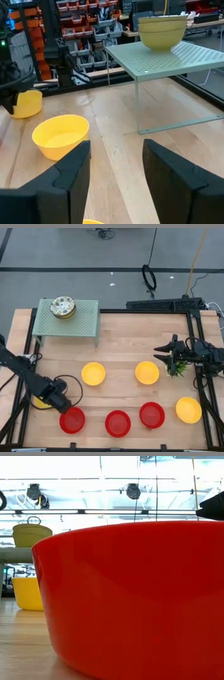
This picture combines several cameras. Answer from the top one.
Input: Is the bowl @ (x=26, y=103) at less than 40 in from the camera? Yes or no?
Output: Yes.
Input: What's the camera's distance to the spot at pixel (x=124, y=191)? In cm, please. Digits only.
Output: 32.1
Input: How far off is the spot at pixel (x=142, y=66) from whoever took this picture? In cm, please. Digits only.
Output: 43.7
